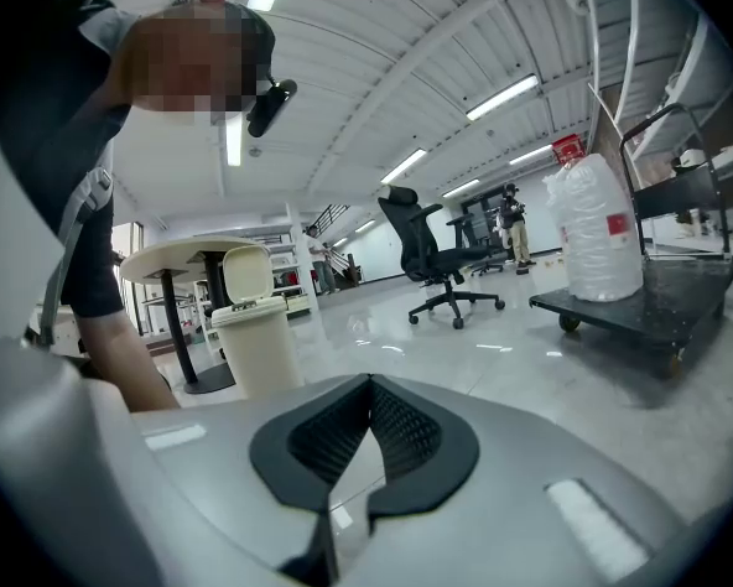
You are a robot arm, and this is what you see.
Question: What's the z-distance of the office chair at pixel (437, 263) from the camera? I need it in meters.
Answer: 1.08 meters.

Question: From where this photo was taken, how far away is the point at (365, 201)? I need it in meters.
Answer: 4.95 meters.

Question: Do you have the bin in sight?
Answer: Yes.

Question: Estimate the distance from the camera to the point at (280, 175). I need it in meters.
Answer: 3.20 meters.

